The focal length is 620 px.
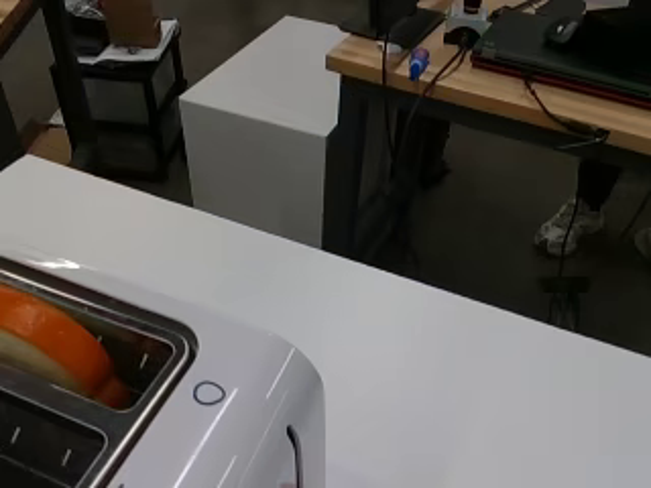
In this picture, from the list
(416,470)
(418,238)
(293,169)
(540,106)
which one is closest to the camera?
(416,470)

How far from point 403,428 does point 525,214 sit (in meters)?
1.732

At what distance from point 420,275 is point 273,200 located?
571mm

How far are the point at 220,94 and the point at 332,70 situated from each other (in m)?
0.387

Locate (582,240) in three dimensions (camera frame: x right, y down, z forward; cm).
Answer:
(82.2, -1.0, 201.1)

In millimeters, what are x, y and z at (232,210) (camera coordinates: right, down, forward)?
(-254, -90, 1642)

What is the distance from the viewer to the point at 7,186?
68.4 centimetres

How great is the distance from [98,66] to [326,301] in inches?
64.88

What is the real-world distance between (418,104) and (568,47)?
0.285 m

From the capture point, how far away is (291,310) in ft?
1.916

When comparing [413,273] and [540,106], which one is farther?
[413,273]

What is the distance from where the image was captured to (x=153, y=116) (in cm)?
201.1

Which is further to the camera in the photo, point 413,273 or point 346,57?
point 413,273

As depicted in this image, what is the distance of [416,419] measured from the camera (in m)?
0.516

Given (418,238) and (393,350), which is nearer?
(393,350)

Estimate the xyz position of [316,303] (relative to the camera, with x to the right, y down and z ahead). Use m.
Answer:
(-0.012, 0.058, 0.592)

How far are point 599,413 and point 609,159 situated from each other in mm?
657

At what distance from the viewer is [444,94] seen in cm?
113.5

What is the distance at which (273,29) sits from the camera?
1.766 meters

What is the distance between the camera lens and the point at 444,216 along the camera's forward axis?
6.857 ft

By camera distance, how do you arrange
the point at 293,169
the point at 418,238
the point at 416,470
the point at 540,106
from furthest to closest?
1. the point at 418,238
2. the point at 293,169
3. the point at 540,106
4. the point at 416,470

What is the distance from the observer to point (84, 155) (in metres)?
1.909

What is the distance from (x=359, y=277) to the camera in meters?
0.625
